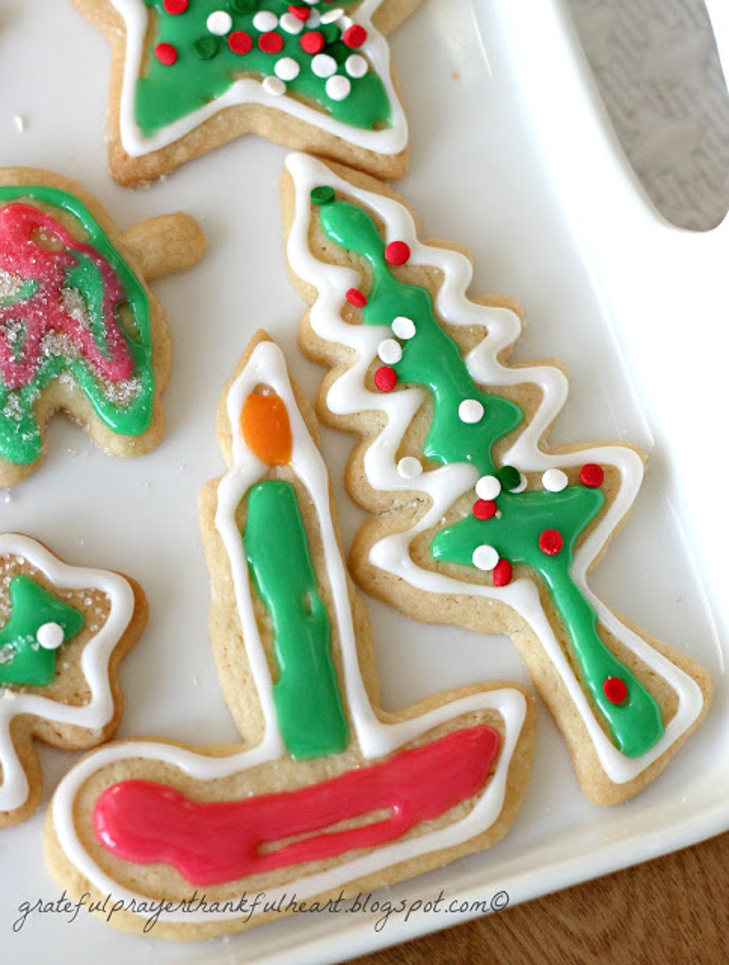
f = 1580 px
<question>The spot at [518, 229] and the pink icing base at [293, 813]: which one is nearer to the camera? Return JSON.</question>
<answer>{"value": "pink icing base at [293, 813]"}</answer>
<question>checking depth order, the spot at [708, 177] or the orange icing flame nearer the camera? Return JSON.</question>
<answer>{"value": "orange icing flame"}</answer>
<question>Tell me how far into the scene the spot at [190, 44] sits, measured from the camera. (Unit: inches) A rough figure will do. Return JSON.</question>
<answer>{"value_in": 11}</answer>
